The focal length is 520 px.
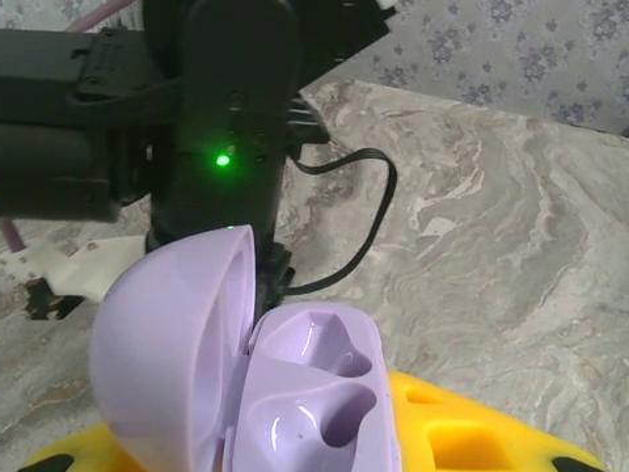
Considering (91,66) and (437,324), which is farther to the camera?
(437,324)

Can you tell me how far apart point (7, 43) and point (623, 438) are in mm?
390

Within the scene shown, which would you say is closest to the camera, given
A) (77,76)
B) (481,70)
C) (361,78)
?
(77,76)

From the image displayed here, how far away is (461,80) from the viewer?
670 mm

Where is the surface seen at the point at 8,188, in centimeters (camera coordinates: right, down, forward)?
(-10.8, -1.7, 17.5)

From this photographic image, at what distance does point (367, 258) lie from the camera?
42.2 cm

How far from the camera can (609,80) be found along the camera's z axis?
0.614 meters

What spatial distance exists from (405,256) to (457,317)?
0.067 metres

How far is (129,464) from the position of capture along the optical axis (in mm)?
65

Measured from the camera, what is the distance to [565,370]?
362mm

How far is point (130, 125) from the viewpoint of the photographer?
16.3 centimetres

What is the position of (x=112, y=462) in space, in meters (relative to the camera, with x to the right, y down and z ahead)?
(-0.025, 0.028, 0.063)

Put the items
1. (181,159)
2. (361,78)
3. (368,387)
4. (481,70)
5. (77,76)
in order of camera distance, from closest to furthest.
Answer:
(368,387)
(77,76)
(181,159)
(481,70)
(361,78)

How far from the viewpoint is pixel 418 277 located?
16.24 inches

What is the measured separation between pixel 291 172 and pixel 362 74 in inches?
11.08

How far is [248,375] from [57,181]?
140 mm

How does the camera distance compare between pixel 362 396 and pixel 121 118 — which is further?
pixel 121 118

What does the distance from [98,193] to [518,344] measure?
309 mm

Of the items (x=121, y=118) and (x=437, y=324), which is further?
(x=437, y=324)

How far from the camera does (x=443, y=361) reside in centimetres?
36.0

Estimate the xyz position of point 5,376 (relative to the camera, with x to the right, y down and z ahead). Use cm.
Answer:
(-20.0, 9.2, 32.8)

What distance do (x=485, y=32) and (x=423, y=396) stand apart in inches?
25.08

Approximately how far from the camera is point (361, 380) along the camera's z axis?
0.222 ft
